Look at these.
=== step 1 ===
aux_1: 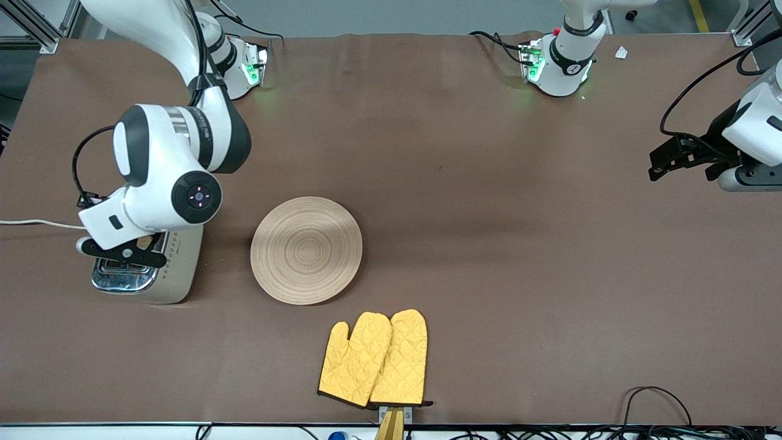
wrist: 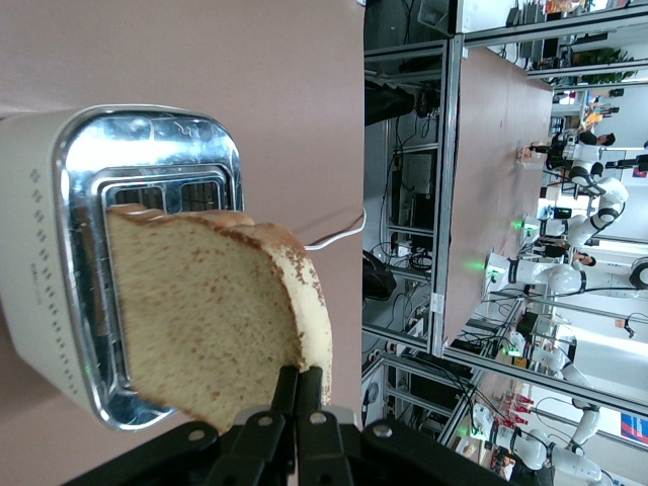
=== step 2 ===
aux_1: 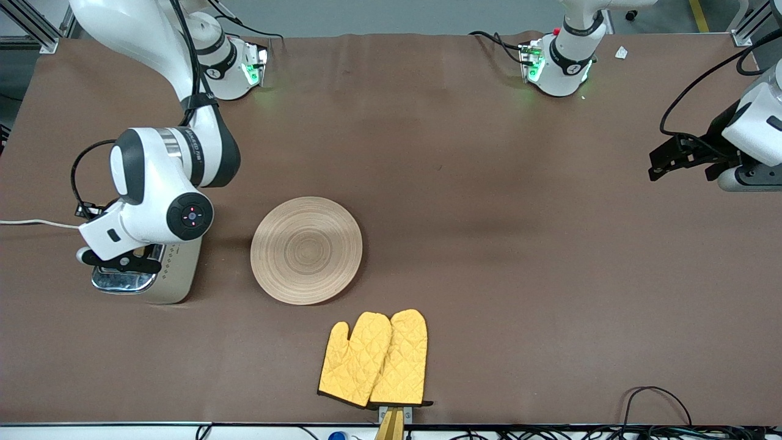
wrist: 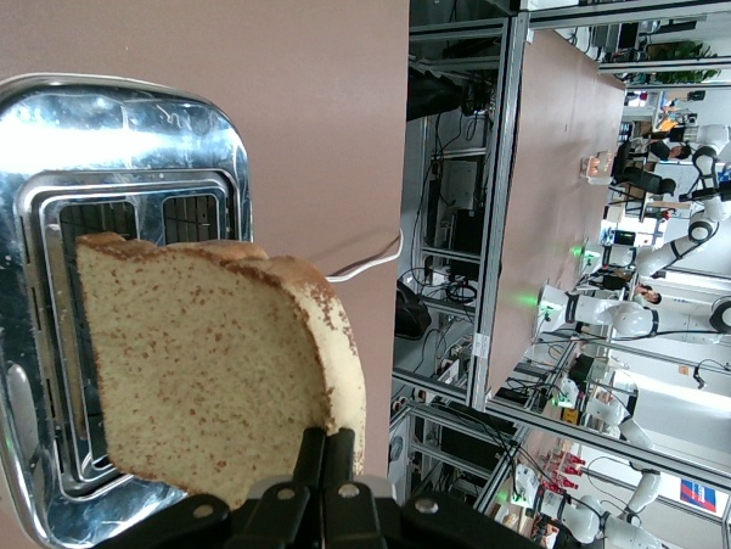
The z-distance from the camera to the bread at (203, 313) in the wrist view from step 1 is 183mm.
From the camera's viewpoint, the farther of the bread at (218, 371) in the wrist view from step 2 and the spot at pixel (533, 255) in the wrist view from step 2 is the spot at pixel (533, 255) in the wrist view from step 2.
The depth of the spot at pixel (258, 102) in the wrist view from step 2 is 522mm.
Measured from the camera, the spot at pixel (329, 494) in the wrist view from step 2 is 115mm away.
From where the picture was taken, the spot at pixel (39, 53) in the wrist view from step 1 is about 361mm away.
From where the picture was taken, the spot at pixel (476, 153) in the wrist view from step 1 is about 1573mm away.
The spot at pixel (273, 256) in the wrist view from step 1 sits 148mm from the camera.
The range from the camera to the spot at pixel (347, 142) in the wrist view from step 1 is 801mm.
